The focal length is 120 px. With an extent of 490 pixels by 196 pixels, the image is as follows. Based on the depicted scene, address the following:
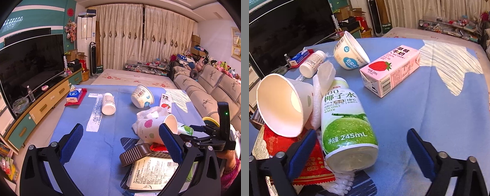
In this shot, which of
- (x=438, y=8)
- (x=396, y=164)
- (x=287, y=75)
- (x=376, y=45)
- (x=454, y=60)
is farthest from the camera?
(x=438, y=8)

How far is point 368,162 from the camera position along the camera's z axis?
0.105 m

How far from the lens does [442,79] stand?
0.643 ft

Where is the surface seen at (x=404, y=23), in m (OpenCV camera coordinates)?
(0.795, -1.616, 2.151)

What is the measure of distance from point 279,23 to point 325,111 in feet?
5.719

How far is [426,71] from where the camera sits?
220 millimetres

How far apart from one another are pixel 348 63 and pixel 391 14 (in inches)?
104.96

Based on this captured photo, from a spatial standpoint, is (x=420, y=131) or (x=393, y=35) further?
(x=393, y=35)

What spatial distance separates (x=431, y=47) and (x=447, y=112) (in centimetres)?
17.9

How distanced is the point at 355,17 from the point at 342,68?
2074mm

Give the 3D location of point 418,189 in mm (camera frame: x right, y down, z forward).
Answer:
(58, 103, 97)

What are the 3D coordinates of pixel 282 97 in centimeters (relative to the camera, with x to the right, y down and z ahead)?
(-10.5, -0.1, 11.6)

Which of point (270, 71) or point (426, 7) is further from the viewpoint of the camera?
point (426, 7)

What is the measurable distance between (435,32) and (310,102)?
2.300m

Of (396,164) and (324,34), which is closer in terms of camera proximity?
(396,164)

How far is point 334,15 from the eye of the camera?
1574 mm

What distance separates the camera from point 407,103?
0.181 m

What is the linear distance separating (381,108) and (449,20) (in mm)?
2668

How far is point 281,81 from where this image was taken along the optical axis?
0.349 feet

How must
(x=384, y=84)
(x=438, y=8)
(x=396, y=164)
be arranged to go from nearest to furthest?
(x=396, y=164) < (x=384, y=84) < (x=438, y=8)

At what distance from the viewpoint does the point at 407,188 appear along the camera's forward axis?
0.102 metres

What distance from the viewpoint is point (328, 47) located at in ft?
1.307

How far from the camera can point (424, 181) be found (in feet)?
0.334
